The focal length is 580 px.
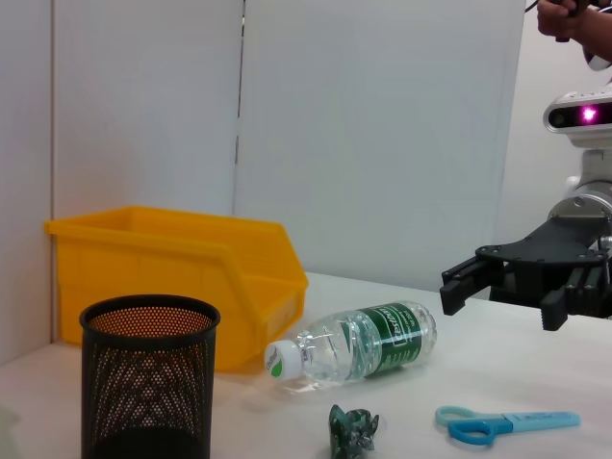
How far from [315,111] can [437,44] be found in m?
0.20

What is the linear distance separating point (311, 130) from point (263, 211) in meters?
0.15

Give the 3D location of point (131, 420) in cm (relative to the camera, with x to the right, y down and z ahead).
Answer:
(-9.9, 10.9, 33.5)

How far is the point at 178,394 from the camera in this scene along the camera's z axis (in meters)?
0.34

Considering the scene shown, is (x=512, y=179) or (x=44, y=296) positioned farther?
(x=512, y=179)

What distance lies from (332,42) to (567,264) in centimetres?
57.0

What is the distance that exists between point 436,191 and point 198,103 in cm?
36.1

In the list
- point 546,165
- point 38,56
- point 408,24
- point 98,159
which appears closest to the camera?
point 38,56

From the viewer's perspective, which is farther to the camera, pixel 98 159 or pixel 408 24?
pixel 408 24

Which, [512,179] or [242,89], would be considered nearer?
[242,89]

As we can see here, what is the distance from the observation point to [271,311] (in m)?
0.52

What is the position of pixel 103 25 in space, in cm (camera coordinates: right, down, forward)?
(-20.1, -20.3, 58.7)

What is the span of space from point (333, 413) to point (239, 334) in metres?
0.13

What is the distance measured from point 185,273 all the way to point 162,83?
11.57 inches

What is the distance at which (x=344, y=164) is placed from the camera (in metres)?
0.89

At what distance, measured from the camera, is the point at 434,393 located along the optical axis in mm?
523

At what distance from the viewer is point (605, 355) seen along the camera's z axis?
654 millimetres

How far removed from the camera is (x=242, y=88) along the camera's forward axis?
909mm

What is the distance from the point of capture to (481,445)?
442 millimetres

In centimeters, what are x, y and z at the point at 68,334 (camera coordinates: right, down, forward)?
(-22.9, 10.2, 56.9)

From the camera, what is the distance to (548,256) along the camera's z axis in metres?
0.41

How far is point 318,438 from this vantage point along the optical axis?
1.421 feet

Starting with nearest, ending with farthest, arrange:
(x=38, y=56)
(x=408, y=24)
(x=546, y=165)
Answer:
1. (x=38, y=56)
2. (x=408, y=24)
3. (x=546, y=165)
